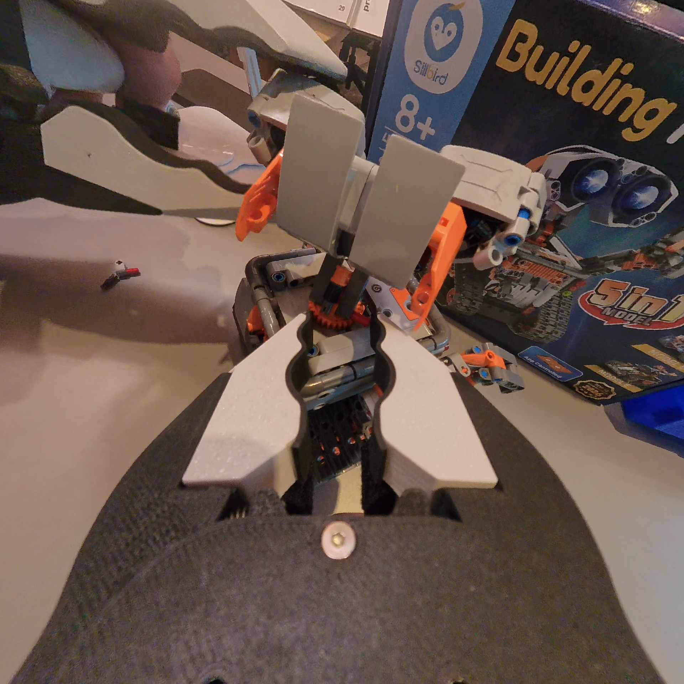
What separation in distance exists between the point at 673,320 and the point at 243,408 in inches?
11.40

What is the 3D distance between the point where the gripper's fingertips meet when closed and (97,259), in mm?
271

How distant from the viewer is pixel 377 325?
4.85 inches

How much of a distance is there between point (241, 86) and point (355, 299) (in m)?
0.570

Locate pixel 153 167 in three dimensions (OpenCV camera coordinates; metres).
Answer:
(-0.075, -0.069, 0.114)

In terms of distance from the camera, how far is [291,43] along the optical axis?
9.8 centimetres

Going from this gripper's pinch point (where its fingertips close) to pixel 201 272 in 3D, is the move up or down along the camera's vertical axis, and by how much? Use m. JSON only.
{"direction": "up", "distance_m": 0.055}

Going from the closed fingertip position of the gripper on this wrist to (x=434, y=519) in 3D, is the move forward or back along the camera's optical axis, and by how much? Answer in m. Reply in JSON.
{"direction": "back", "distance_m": 0.100}

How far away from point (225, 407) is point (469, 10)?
0.750 feet

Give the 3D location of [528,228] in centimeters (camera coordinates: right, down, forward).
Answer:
(7.2, -4.4, 11.1)

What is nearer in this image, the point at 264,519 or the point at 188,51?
the point at 264,519

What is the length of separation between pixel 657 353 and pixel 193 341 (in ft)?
1.238

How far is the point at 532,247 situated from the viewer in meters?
0.217

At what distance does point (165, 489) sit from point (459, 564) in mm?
58

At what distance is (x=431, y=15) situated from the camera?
160 millimetres

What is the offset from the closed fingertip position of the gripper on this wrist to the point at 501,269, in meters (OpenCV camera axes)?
(0.135, -0.046, 0.090)

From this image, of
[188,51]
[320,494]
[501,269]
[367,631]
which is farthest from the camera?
[188,51]

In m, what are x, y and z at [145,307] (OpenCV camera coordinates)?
(-0.177, -0.031, 0.259)

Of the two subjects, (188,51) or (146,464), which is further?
(188,51)

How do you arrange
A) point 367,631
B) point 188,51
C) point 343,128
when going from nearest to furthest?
point 367,631 < point 343,128 < point 188,51

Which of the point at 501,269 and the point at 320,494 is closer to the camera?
the point at 320,494

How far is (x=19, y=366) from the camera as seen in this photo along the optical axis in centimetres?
21.5

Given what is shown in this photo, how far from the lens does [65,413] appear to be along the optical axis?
20.6 cm

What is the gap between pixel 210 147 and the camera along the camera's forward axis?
1.239ft

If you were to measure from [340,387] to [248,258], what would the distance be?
0.223 metres

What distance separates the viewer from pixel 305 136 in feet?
0.289

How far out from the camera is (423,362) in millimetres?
98
